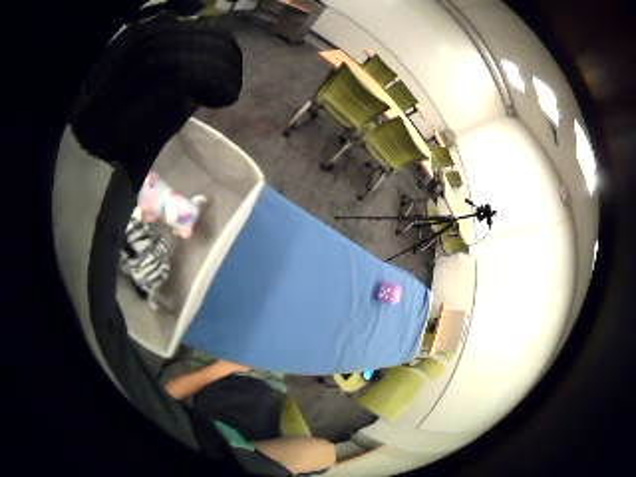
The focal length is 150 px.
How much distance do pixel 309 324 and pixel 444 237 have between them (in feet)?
8.12

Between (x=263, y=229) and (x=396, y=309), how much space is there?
634 mm

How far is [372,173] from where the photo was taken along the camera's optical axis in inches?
69.79

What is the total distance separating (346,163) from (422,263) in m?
1.98

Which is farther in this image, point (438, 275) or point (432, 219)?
point (438, 275)

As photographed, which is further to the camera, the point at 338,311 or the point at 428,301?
the point at 428,301

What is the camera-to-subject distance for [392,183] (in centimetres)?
202.0

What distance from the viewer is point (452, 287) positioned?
74.52 inches

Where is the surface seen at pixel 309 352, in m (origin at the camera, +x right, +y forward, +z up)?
(-0.039, 0.346, -0.349)

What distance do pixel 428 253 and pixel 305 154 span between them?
2580 millimetres

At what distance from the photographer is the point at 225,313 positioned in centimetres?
26.0

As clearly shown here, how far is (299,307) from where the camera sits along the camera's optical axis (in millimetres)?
357

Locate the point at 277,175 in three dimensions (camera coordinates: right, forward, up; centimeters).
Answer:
(-36.0, 111.6, 42.5)

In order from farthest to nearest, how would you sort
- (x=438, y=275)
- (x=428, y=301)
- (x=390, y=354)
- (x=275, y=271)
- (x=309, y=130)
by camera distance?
1. (x=438, y=275)
2. (x=309, y=130)
3. (x=428, y=301)
4. (x=390, y=354)
5. (x=275, y=271)

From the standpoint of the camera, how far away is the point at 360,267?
498 mm

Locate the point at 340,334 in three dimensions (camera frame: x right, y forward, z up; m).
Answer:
(0.057, 0.413, -0.336)

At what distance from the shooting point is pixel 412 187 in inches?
94.45

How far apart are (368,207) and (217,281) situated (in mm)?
1599

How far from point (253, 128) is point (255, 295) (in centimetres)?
131.6

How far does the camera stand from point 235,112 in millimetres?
944

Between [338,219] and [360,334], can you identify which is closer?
[360,334]

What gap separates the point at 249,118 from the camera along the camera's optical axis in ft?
3.34

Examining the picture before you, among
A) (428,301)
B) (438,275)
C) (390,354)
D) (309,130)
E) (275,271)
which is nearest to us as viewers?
(275,271)
